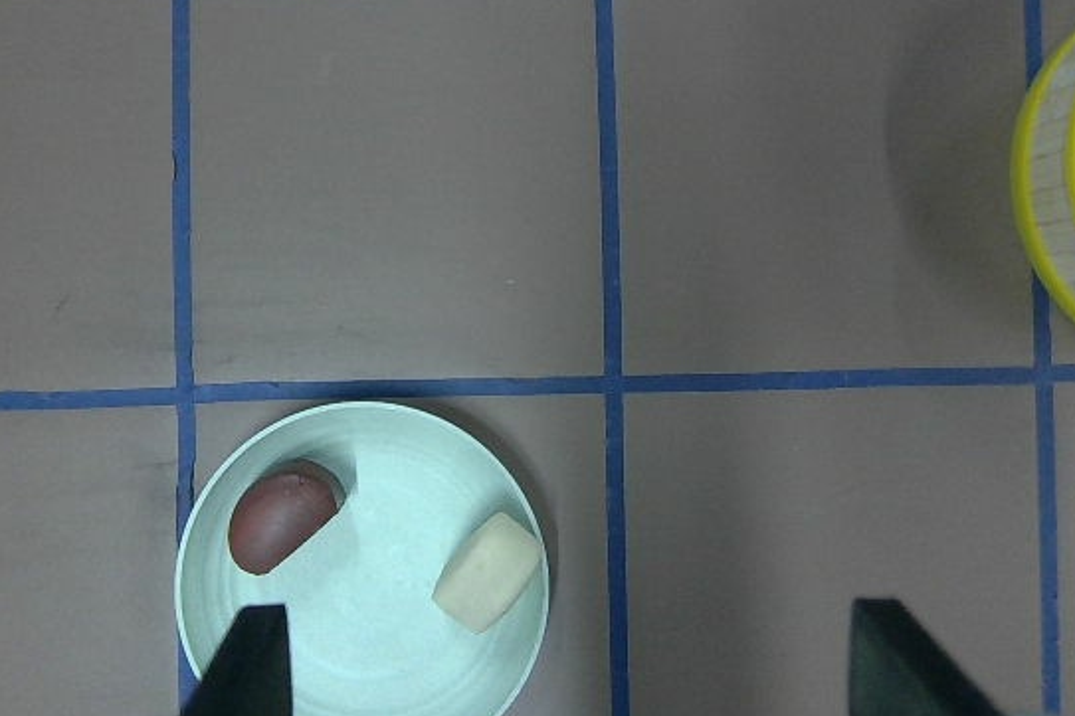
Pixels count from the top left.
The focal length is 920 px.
Edge to edge, the bun at (284,515) spans 1.6 in.
The longest side of the bun at (284,515) is approximately 2.5 in.
From where the picture was taken, the bun at (284,515) is about 18.7 in away.
